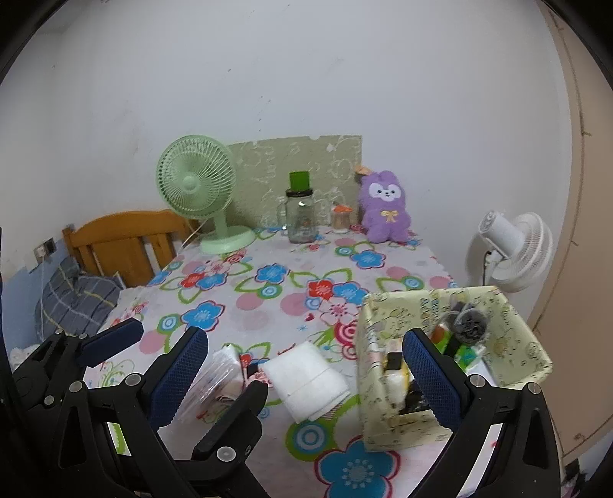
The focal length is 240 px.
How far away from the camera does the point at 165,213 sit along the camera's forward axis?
734 mm

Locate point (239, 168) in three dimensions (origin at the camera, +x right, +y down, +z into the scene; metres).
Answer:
(-0.208, -0.301, 0.695)

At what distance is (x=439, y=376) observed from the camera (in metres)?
0.071

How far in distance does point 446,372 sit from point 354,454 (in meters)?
0.193

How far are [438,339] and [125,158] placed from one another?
109.0cm

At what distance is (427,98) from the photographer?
53.1 cm

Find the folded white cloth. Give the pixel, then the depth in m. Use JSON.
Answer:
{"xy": [307, 377], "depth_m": 0.248}

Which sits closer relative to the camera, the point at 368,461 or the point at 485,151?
the point at 368,461

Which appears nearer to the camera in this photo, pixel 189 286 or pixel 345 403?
pixel 345 403

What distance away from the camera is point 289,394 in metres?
0.235

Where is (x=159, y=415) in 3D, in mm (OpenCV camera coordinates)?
(-50, 53, 58)

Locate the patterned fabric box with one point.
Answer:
[528, 352]

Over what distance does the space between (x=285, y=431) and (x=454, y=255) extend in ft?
2.793

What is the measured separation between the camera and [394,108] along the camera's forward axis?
0.567 meters

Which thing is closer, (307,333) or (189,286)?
(307,333)

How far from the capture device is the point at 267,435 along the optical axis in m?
0.209

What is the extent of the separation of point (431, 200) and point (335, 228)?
35.2 cm

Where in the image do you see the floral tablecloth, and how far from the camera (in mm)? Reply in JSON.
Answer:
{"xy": [268, 307], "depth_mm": 416}

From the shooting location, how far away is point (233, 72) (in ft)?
1.750

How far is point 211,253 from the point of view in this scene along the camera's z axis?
631mm
